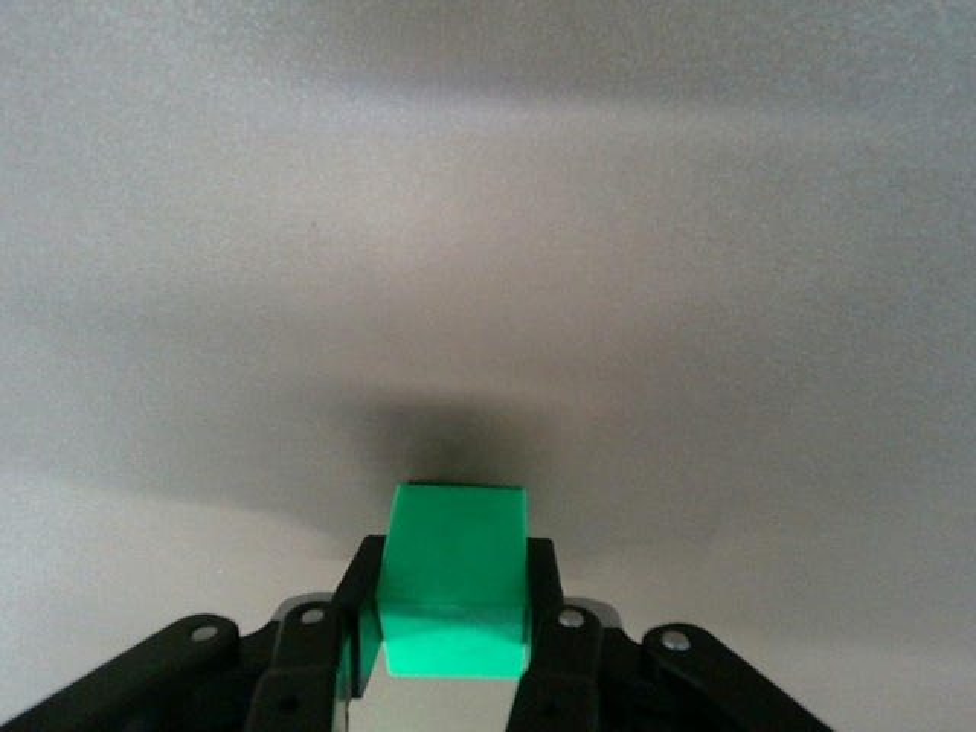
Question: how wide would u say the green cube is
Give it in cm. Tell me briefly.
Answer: The green cube: about 3.4cm.

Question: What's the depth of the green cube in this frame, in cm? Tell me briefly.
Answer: It's about 13.5cm away.

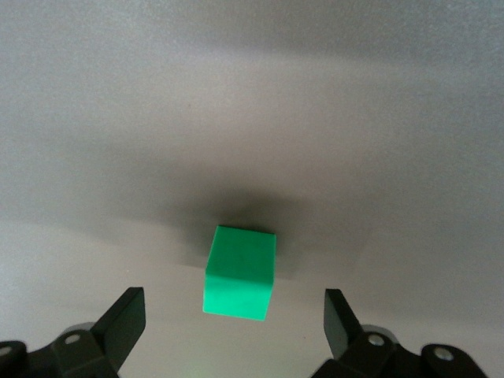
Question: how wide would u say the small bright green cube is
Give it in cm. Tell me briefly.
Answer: The small bright green cube: about 3.4cm.

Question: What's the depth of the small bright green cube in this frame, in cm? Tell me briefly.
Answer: It's about 15.3cm away.

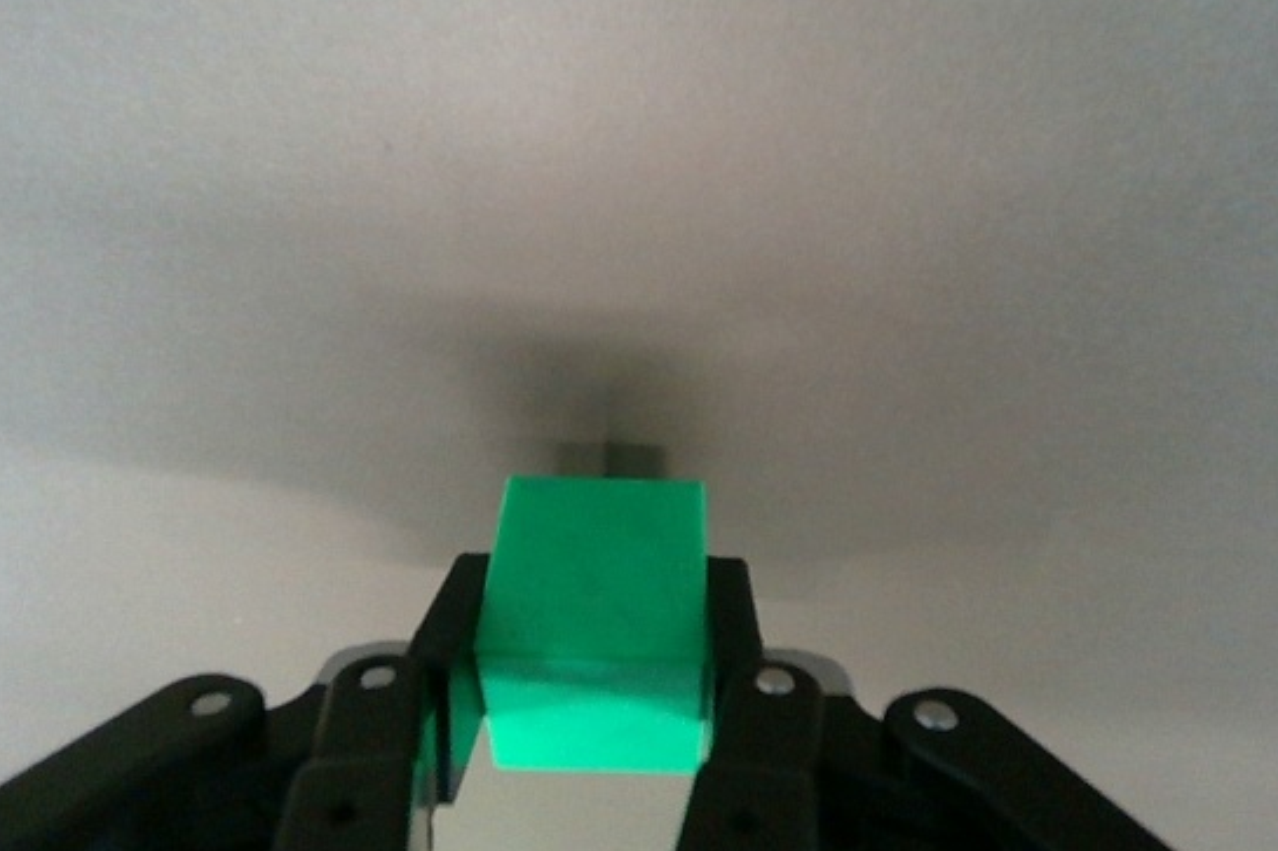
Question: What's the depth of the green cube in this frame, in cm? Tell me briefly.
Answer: It's about 13.5cm away.

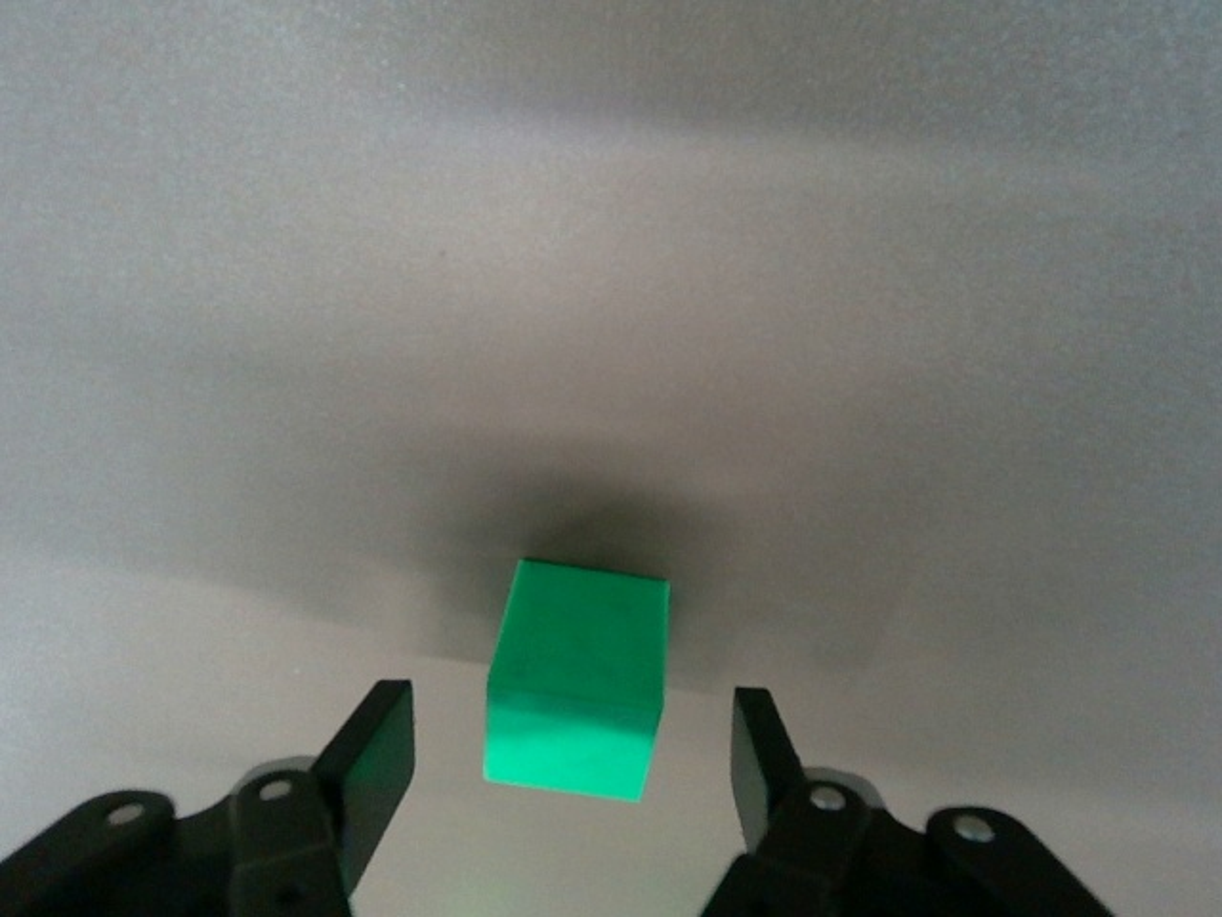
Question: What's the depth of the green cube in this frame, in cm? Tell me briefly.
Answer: It's about 14.7cm away.

